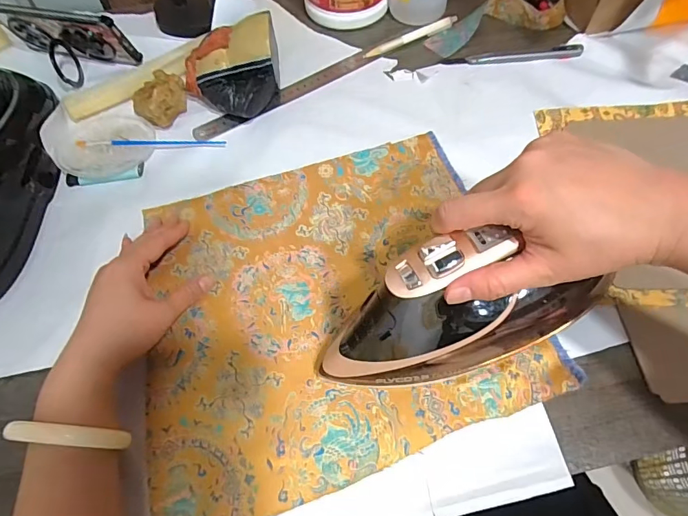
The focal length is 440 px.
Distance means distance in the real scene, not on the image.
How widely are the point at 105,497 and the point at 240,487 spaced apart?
0.298 ft

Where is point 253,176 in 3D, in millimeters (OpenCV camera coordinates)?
(-100, -90, 488)

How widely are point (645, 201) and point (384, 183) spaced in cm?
26.4

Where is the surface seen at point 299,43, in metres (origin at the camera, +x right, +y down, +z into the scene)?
(-0.056, -0.271, 0.562)

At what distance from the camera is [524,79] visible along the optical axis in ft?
1.737

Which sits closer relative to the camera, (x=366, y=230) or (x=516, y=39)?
(x=366, y=230)

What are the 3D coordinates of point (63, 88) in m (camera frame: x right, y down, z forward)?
(-0.357, -0.216, 0.566)

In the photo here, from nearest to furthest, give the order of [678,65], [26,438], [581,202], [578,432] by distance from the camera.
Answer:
[581,202]
[26,438]
[578,432]
[678,65]

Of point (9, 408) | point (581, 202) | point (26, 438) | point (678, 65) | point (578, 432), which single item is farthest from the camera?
point (678, 65)

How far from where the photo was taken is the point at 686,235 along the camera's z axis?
0.752ft

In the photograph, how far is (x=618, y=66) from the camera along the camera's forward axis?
0.534m

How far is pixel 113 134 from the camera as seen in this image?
51.1 cm

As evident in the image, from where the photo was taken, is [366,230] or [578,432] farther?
[366,230]

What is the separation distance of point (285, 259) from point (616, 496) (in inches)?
36.15

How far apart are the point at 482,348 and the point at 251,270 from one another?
22.1 cm

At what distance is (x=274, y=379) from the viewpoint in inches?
14.73

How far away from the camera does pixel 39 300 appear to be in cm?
43.2

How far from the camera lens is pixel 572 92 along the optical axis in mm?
519

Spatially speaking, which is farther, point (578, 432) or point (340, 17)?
point (340, 17)

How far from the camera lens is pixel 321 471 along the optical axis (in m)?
0.338

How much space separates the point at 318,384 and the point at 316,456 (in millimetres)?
55

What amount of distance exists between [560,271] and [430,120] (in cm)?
30.6

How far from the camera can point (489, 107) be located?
516mm
